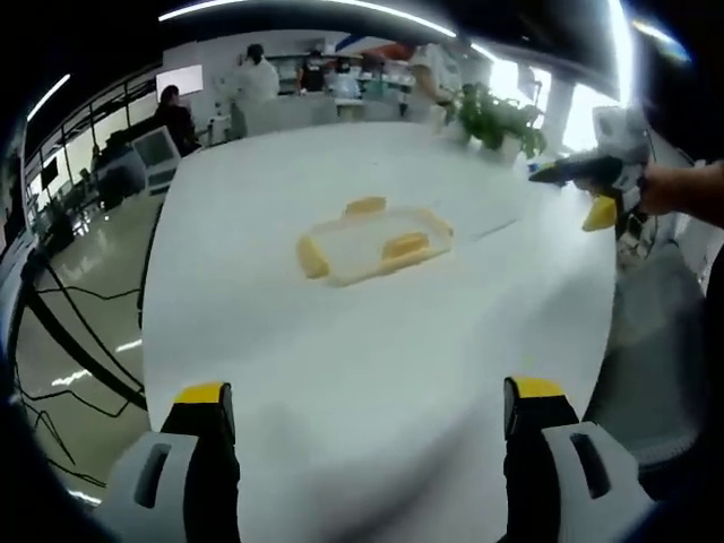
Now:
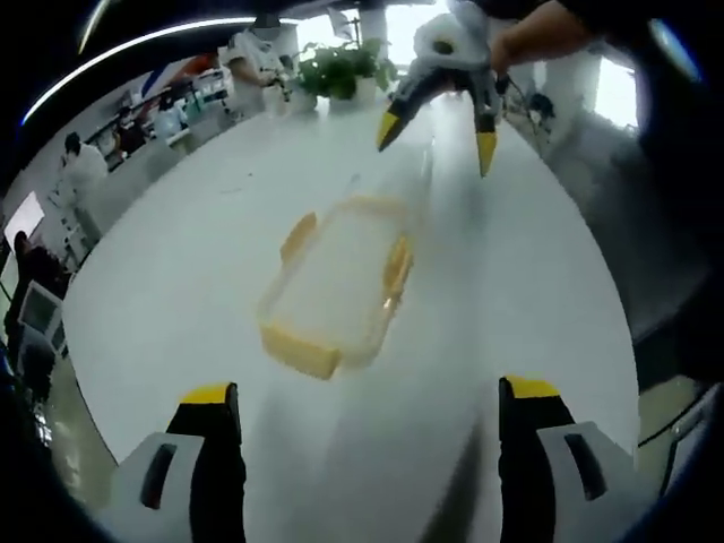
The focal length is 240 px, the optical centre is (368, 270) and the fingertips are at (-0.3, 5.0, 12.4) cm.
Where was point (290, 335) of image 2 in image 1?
[314, 247]
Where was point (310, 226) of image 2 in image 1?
[378, 207]
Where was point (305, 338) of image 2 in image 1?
[319, 251]
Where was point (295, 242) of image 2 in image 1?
[361, 208]
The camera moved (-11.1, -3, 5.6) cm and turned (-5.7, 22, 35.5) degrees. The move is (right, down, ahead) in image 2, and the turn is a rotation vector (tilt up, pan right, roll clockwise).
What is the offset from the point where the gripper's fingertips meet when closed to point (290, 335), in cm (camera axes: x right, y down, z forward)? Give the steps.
In image 1: (314, 247)
Lens distortion: small
Without the rotation = (314, 247) rotated by (5.7, -22, -35.5) degrees = (195, 292)
Disparity in x = 195 - 290 = -95 px
Pixels from centre = 195 - 368 = -173 px
Depth = (focal length × move right - pixels from centre × move ahead) / disparity = (240 × (-11.1) - (-173) × 5.6) / (-95) = (-2664 - (-968.8)) / (-95) = -1695.2 / (-95) = 17.8 cm
Right of the camera ≈ -6.2 cm
Down from the camera ≈ 5.1 cm
Offset = (right, down, depth) - fingertips = (-6.2, 5.1, 17.8) - (-0.3, 5.0, 12.4) = (-5.9, 0.1, 5.4) cm
Between the fingers? no
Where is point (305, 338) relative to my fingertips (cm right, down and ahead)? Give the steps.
In image 1: (319, 251)
Lens distortion: small
Without the rotation = (319, 251) rotated by (5.7, -22, -35.5) degrees = (204, 292)
Disparity in x = 204 - 305 = -101 px
Pixels from centre = 204 - 368 = -164 px
Depth = (focal length × move right - pixels from centre × move ahead) / disparity = (240 × (-11.1) - (-164) × 5.6) / (-101) = (-2664 - (-918.4)) / (-101) = -1745.6 / (-101) = 17.3 cm
Right of the camera ≈ -4.7 cm
Down from the camera ≈ 5.1 cm
Offset = (right, down, depth) - fingertips = (-4.7, 5.1, 17.3) - (-0.3, 5.0, 12.4) = (-4.4, 0.1, 4.9) cm
Between the fingers? no
